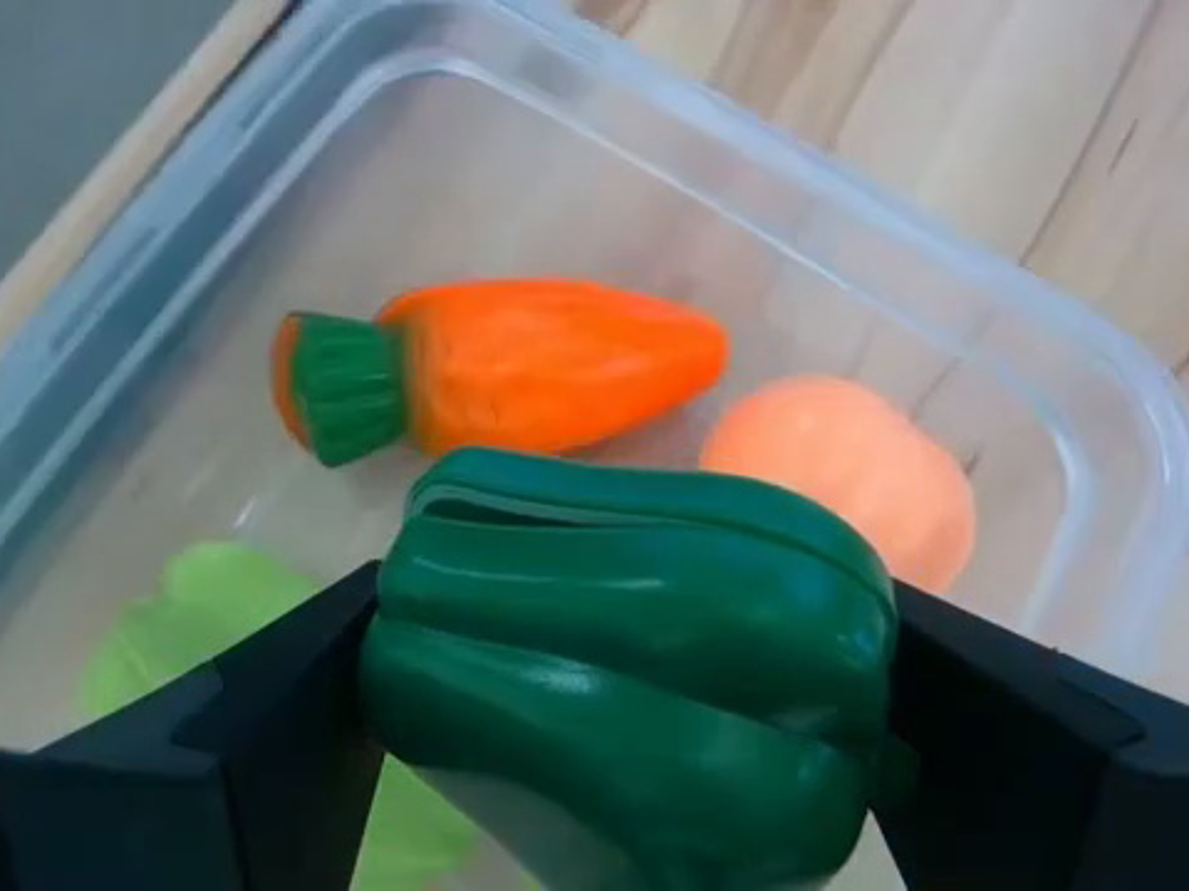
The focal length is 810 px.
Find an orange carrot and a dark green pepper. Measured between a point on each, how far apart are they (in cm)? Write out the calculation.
Orange carrot: at (509, 372), depth: about 15.4 cm
Dark green pepper: at (632, 647), depth: about 7.5 cm
Gap in the image plane: about 3.6 cm
Depth gap = 15.4 - 7.5 = 7.9 cm
Total distance = sqrt(gap in the image plane^2 + depth gap^2) = sqrt(3.6^2 + 7.9^2) = 8.7 cm
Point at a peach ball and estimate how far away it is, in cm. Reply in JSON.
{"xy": [836, 483], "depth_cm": 14.2}
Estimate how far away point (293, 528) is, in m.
0.18
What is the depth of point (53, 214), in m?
1.06
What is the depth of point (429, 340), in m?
0.15
